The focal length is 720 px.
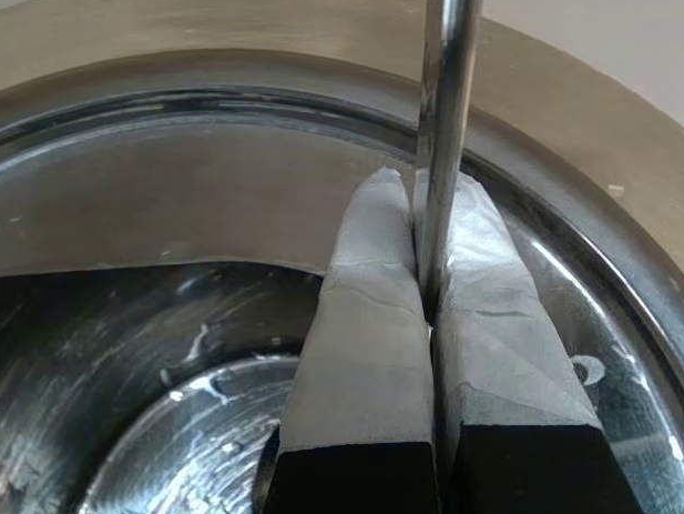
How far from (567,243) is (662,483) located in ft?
0.18

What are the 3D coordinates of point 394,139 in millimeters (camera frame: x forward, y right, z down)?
(178, 13, -29)

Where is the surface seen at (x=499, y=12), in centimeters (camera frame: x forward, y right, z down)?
(20.1, 4.5, -6.9)

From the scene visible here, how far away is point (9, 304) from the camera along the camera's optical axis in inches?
6.45

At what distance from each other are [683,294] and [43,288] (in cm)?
14.5

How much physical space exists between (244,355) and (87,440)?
0.124 ft

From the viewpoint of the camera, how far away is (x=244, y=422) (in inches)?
6.16

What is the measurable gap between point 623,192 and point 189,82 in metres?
0.11

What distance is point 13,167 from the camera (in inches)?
6.99

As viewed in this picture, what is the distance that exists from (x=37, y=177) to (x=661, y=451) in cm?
15.6

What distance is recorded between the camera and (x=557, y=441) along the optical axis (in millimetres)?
80

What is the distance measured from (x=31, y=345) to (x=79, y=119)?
58 millimetres

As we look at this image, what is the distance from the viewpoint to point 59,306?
0.16 m

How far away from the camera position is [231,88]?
181mm

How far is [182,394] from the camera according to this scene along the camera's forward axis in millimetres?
159

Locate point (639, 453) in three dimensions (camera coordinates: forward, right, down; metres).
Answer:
(0.149, 0.062, 0.041)

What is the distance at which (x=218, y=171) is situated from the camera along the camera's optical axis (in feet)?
0.58

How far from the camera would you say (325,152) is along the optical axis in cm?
17.8
